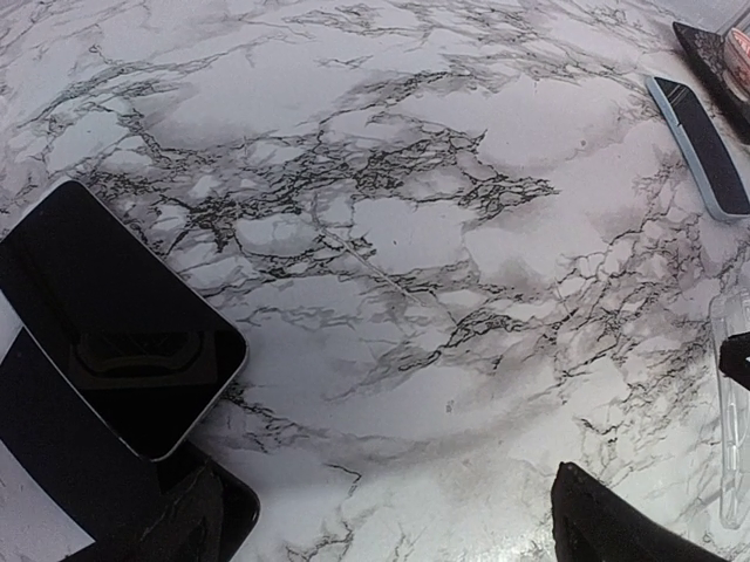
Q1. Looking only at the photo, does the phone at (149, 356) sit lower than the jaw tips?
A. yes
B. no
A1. B.

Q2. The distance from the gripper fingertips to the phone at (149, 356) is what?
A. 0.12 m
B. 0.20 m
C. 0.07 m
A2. A.

